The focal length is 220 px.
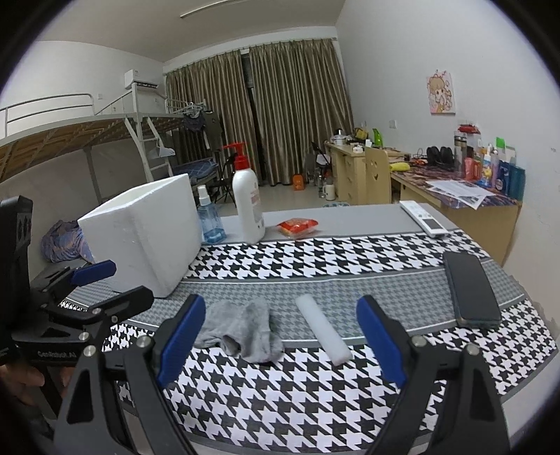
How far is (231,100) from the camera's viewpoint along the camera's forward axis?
10.187 ft

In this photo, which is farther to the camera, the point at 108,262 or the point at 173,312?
the point at 173,312

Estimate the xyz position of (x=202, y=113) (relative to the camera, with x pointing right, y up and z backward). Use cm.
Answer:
(-111.2, 178.1, -252.6)

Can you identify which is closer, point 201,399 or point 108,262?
point 201,399

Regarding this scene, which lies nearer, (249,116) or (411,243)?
(411,243)

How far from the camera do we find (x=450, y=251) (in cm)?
28.1

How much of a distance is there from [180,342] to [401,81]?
2.15 metres

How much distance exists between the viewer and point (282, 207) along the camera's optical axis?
8.978 ft

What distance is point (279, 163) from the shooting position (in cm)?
359.3

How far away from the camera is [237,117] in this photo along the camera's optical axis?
3.25 metres

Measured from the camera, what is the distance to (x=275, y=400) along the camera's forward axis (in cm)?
15.3

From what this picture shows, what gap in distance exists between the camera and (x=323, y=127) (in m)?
3.25

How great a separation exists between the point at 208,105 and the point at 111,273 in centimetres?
398.1

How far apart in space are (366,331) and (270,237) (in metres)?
0.35

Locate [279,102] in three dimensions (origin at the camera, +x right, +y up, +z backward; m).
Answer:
(-0.022, 2.303, -3.084)

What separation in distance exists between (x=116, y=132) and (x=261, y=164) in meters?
2.58

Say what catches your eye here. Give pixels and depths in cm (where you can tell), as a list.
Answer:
- white pump bottle (248, 206): 38.6 cm
- white foam stick (323, 328): 21.2 cm
- black phone (470, 288)
- white foam box (146, 229): 25.7 cm
- crumpled grey sock (240, 327): 20.9 cm
- red snack packet (297, 226): 41.3 cm

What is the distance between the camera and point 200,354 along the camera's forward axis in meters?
0.21
